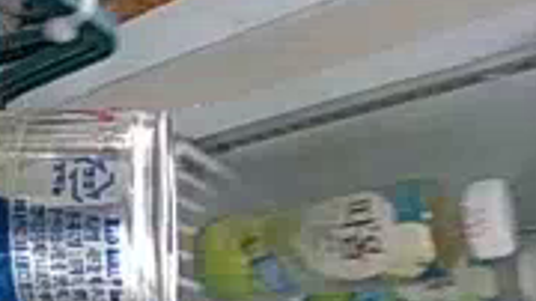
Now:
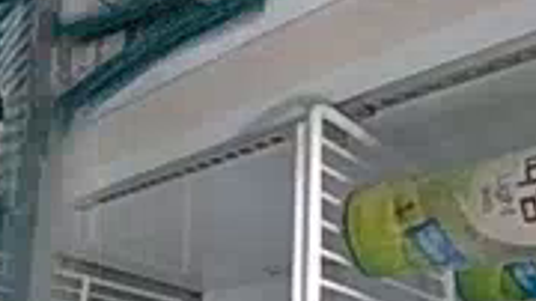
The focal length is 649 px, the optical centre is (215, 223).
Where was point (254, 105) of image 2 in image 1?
hidden
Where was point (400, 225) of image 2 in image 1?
[245, 256]
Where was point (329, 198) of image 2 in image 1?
[185, 228]
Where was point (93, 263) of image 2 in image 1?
out of view
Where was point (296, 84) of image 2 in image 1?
hidden
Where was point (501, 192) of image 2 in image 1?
[327, 232]
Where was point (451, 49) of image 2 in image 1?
[291, 101]
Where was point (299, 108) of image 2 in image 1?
hidden
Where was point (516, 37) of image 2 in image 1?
[345, 95]
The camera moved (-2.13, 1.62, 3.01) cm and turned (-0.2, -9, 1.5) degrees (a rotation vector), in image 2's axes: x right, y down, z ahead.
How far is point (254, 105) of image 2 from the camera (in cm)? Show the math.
Match in image 1: hidden, so can't triangulate
Depth: about 39.5 cm
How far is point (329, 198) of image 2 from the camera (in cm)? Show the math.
Match in image 1: (185, 228)
Lens distortion: small
Without the rotation = (185, 228) rotated by (0.2, 9, -1.5) degrees = (287, 225)
Parallax in x = 287 - 329 = -42 px
Pixels from centre = 287 - 215 = 72 px
Depth = (focal length * move right - pixels from centre * move ahead) / parallax = (649 * (-2.13) - 72 * 3.01) / (-42) = (-1382.37 - 216.72) / (-42) = -1599.09 / (-42) = 38.1 cm
